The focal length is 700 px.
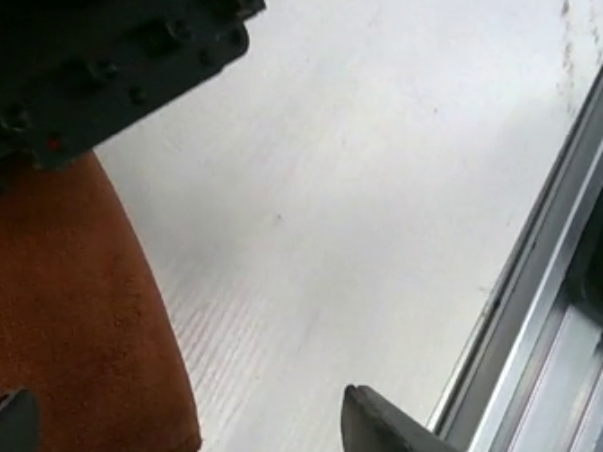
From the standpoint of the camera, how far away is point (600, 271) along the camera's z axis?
31.7 centimetres

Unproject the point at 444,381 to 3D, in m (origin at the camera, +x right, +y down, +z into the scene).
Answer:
(0.057, 0.063, 0.286)

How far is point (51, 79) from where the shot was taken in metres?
0.12

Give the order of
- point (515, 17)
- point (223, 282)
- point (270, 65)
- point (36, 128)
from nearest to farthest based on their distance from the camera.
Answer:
point (36, 128), point (223, 282), point (270, 65), point (515, 17)

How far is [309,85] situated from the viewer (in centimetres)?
28.2

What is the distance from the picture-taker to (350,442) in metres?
0.14

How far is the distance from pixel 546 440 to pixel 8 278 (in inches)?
9.35

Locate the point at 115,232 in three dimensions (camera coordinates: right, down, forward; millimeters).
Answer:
(-48, 2, 176)

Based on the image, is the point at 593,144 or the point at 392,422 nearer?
the point at 392,422

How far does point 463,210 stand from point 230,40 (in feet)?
0.58

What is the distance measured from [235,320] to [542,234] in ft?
0.49

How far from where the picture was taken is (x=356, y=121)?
288 millimetres

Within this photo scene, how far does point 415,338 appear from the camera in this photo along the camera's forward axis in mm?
284

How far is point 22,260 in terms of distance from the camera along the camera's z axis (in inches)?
6.27

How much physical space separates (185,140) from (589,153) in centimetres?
19.3

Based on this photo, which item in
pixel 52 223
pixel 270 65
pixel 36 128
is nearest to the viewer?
pixel 36 128

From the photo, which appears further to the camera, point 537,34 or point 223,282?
point 537,34

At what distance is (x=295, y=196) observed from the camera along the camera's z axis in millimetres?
270

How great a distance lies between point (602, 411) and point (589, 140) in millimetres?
124

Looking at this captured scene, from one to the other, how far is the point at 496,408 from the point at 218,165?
0.15 metres

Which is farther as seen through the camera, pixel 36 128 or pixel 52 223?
pixel 52 223

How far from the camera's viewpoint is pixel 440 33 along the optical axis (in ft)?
1.03

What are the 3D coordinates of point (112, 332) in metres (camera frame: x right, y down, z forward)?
(-0.047, 0.026, 0.168)
